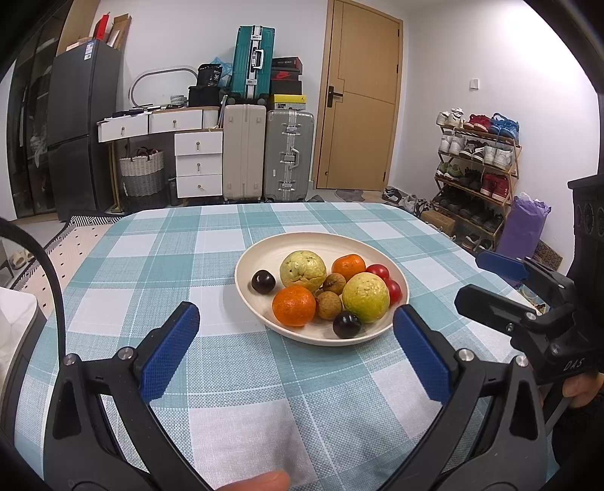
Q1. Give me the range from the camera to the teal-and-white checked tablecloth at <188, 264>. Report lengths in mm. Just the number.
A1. 291

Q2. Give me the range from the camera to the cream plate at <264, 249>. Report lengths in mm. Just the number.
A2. 308

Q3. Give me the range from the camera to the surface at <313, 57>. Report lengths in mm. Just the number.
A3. 1719

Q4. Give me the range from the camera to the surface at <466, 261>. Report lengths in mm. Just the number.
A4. 351

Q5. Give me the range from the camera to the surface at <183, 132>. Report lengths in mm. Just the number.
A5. 1359

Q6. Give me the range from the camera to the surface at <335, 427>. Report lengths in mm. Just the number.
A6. 125

